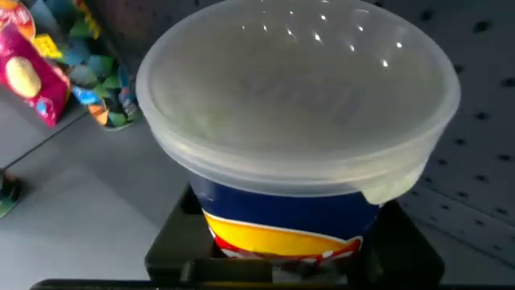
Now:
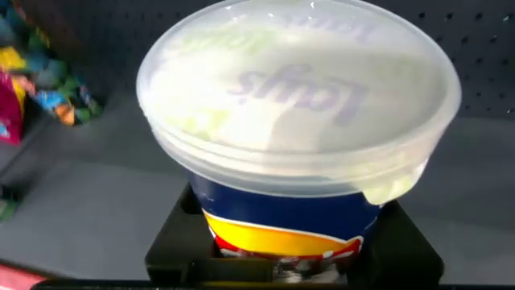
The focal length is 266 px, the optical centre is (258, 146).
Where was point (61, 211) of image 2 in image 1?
[44, 236]
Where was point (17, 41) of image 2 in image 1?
[57, 29]
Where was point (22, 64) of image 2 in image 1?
[59, 56]
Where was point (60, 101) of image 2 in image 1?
[95, 101]
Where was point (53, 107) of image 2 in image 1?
[87, 104]
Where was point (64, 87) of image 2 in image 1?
[102, 87]
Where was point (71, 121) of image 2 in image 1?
[103, 121]
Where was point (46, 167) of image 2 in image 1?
[59, 168]
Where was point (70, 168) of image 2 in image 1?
[79, 180]
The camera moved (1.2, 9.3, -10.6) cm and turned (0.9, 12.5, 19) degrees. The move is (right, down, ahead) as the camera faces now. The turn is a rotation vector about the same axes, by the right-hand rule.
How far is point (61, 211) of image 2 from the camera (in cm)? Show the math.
In image 1: (44, 236)
Lens distortion: small
With the camera's turn undone = (44, 236) rotated by (-0.9, -12.5, -19) degrees = (-18, 353)
Shift in y = 353 - 211 = 142 px
Pixels from centre = 353 - 146 = 207 px
Depth = (focal length * move down - pixels from centre * move ahead) / shift = (266 * 9.3 - 207 * (-10.6)) / 142 = (2473.8 - (-2194.2)) / 142 = 4668 / 142 = 32.9 cm
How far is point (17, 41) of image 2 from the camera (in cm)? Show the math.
In image 1: (57, 29)
Lens distortion: small
With the camera's turn undone = (57, 29) rotated by (-0.9, -12.5, -19) degrees = (-89, 106)
Shift in x = -89 - 17 = -106 px
Pixels from centre = -89 - 258 = -347 px
Depth = (focal length * move right - pixels from centre * move ahead) / shift = (266 * 1.2 - (-347) * (-10.6)) / (-106) = (319.2 - 3678.2) / (-106) = -3359 / (-106) = 31.7 cm
